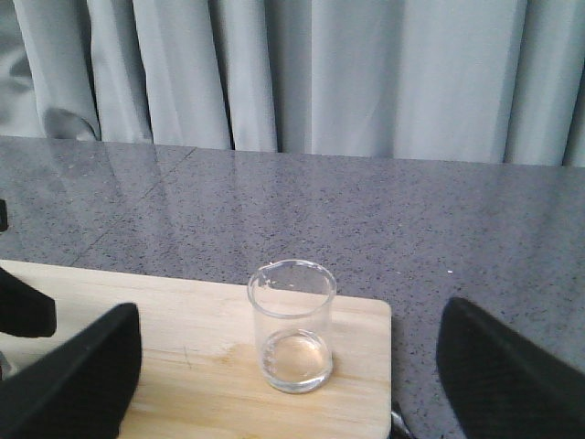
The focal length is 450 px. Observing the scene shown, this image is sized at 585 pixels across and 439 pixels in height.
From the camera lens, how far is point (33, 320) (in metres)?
0.194

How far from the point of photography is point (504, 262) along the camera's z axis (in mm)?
388

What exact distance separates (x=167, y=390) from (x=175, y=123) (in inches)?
17.67

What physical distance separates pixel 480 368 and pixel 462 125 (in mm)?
517

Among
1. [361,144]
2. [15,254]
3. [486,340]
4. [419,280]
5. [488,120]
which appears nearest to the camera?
[486,340]

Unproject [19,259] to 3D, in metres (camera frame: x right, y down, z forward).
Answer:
(-0.248, 0.044, 0.406)

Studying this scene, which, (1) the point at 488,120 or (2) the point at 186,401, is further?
(1) the point at 488,120

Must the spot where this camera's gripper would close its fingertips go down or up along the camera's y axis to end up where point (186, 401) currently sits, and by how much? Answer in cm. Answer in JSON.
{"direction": "down", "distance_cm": 7.4}

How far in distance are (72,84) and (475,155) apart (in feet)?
1.821

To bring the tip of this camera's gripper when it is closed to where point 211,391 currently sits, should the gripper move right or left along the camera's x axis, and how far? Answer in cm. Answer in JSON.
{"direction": "left", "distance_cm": 4.8}

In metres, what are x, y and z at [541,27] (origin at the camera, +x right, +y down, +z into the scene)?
(0.274, -0.203, 0.503)

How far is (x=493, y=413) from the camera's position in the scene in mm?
90

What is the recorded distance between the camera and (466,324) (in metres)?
0.100

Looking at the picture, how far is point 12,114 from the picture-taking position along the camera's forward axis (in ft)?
2.272

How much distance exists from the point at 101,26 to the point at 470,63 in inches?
18.20

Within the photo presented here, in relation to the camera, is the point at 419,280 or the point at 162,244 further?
the point at 162,244

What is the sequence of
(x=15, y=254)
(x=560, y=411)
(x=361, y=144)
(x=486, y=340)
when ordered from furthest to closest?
(x=361, y=144)
(x=15, y=254)
(x=486, y=340)
(x=560, y=411)

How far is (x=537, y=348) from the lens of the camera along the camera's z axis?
0.289 feet

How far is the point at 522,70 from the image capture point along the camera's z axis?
530 millimetres

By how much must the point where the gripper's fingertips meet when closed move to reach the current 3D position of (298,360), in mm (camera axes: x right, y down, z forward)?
(1, 50, 128)

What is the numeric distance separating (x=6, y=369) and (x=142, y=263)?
0.147 meters

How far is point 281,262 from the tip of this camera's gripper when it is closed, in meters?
0.144

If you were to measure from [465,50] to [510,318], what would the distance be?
13.03 inches

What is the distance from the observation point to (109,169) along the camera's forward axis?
1.904ft

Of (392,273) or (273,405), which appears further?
(392,273)

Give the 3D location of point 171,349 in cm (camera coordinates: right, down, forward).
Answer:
(-7.8, 8.8, 28.3)

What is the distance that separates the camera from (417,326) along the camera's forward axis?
12.65 inches
